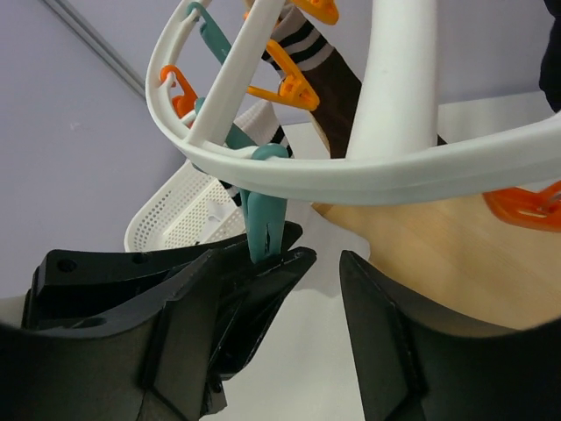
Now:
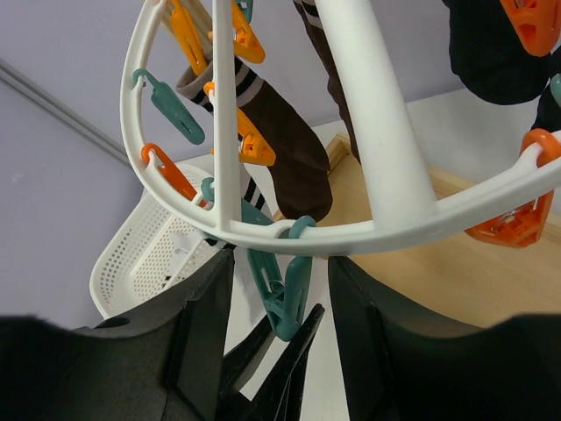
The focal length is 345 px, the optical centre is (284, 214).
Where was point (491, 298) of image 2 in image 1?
[530, 316]
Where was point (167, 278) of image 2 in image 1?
[197, 243]
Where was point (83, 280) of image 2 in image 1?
[120, 233]
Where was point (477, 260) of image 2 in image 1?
[520, 274]
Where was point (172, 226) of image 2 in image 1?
[209, 195]
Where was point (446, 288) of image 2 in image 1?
[481, 298]
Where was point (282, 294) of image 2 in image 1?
moved
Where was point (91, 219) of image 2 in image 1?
[135, 177]
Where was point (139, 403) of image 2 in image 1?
on the gripper
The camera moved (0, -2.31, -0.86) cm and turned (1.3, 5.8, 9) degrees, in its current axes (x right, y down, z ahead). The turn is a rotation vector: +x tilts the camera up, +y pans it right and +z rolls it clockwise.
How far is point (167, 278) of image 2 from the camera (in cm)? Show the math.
In image 1: (197, 243)
Lens distortion: small
Corrected for the turn = (197, 243) rotated by (-1.3, -5.8, -9) degrees = (165, 268)
Disparity in y = 268 - 278 = -10 px
Pixels from centre = 268 - 214 = 54 px
Depth = (focal length * move down - pixels from centre * move ahead) / disparity = (345 * (-2.31) - 54 * (-0.86)) / (-10) = (-796.95 - (-46.44)) / (-10) = -750.51 / (-10) = 75.1 cm
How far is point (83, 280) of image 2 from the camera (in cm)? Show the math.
In image 1: (120, 233)
Lens distortion: small
Corrected for the turn = (120, 233) rotated by (-1.3, -5.8, -9) degrees = (81, 272)
Disparity in y = 272 - 280 = -8 px, too small to triangulate
Depth: about 83.0 cm
